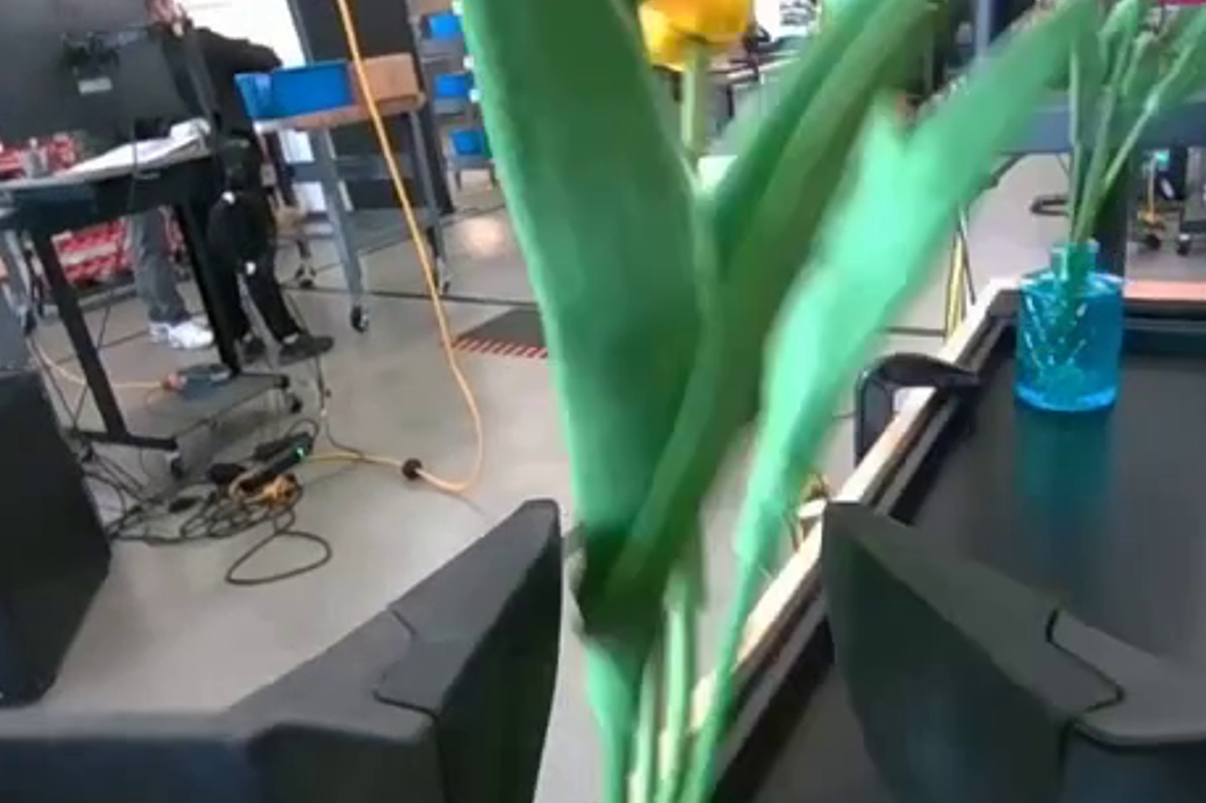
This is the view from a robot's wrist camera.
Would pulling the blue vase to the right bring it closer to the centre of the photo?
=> no
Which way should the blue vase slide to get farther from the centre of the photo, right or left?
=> right
